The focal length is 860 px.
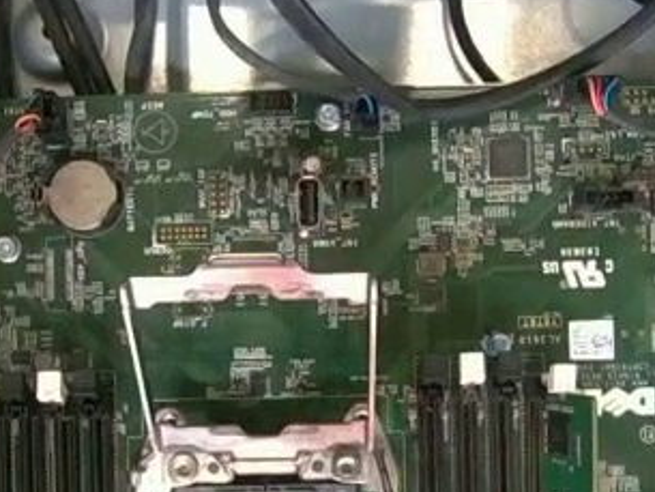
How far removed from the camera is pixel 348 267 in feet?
0.812

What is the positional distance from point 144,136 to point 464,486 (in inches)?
5.38

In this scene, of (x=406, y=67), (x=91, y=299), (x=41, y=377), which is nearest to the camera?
(x=41, y=377)

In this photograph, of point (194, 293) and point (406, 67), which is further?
point (406, 67)

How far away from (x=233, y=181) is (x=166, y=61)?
48 mm

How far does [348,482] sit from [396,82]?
0.397 feet

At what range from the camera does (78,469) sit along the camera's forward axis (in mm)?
238

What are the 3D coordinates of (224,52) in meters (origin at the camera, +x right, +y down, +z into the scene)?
(-0.032, -0.059, 0.269)

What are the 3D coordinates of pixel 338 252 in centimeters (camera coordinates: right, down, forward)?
(0.3, 0.2, 24.8)

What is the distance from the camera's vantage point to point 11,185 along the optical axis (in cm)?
25.1

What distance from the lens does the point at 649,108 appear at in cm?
25.3

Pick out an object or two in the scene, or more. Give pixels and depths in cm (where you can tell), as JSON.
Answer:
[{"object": "cpu cover", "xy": [248, 282], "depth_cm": 24.4}, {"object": "thin wire lever", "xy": [374, 334]}]

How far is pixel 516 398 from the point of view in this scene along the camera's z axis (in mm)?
235

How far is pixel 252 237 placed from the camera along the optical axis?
249mm

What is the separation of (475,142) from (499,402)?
0.075 m

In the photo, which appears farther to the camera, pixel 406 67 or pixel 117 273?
pixel 406 67

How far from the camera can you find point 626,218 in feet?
0.818

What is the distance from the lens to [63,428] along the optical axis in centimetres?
23.8
